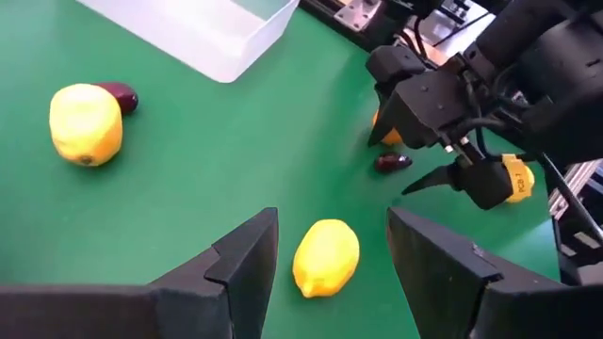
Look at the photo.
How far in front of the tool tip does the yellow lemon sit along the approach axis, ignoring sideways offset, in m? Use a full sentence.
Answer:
In the pointing direction, the distance still to close between the jaws and the yellow lemon is 0.102 m.
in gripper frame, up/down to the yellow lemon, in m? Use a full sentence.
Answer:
To line the gripper up with the yellow lemon in its own frame, it must move 0.085 m down.
